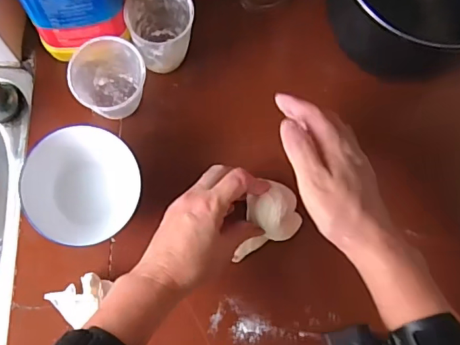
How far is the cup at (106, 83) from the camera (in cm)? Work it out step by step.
Opposite edges: (106, 36), (106, 119)
Physical span ≈ 8.2 cm
Apparent span = 119 - 36 = 83 px
Focal length ≈ 480 px
Depth = focal length * physical span / apparent span = 480 * 8.2 / 83 = 47.4 cm
